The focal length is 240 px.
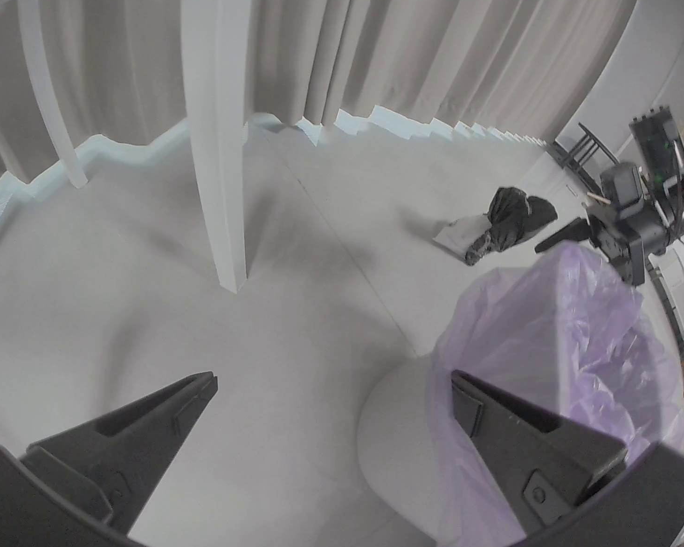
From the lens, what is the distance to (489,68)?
664 millimetres

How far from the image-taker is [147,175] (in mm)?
324

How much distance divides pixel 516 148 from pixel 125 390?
1.89 metres

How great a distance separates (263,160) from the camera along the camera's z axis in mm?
426

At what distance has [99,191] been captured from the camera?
0.28 metres

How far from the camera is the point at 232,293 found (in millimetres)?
283

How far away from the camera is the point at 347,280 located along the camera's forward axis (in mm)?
348

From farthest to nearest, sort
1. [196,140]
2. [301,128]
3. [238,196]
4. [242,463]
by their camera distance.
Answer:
[301,128] → [242,463] → [238,196] → [196,140]

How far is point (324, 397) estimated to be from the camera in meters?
0.26

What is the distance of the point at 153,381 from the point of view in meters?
0.20

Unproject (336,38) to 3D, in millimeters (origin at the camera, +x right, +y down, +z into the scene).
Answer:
(1, -444, 337)

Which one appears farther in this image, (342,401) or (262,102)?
(262,102)

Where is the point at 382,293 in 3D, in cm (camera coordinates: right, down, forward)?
(6.0, 3.0, 35.7)

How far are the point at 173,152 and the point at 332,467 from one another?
0.57 m

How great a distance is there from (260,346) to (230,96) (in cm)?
24.6

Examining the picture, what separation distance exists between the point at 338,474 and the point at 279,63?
663mm

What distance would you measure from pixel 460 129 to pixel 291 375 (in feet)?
3.86

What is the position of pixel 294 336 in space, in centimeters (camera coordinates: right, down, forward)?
(-5.6, 7.7, 28.4)

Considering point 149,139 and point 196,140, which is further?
point 149,139

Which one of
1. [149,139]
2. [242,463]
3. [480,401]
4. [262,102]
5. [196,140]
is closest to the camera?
[480,401]

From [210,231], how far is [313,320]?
168 millimetres

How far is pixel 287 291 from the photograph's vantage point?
0.31 metres

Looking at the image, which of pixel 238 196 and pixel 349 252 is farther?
pixel 349 252
